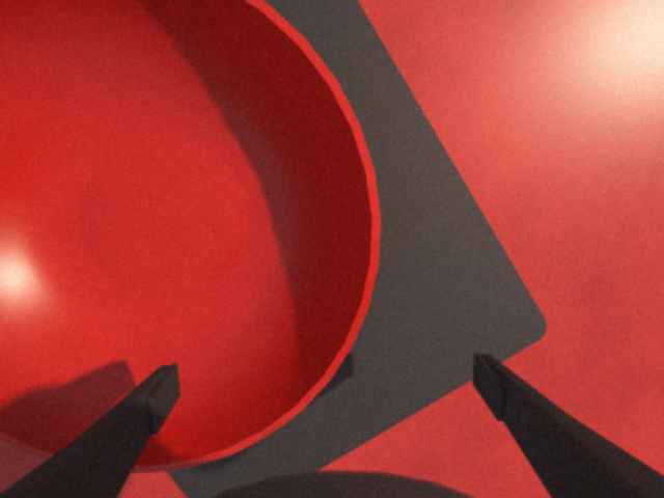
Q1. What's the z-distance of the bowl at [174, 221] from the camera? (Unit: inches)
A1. The camera is 7.9 inches from the bowl at [174, 221].

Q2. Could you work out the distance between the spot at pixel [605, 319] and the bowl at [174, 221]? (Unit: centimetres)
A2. About 21.0 centimetres.

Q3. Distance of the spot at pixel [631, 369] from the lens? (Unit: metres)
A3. 0.222 metres.

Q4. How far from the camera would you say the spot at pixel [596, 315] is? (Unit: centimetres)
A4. About 21.7 centimetres.

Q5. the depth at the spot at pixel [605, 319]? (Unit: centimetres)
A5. Looks like 21.7 centimetres.

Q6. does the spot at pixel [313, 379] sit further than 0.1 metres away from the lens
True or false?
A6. true

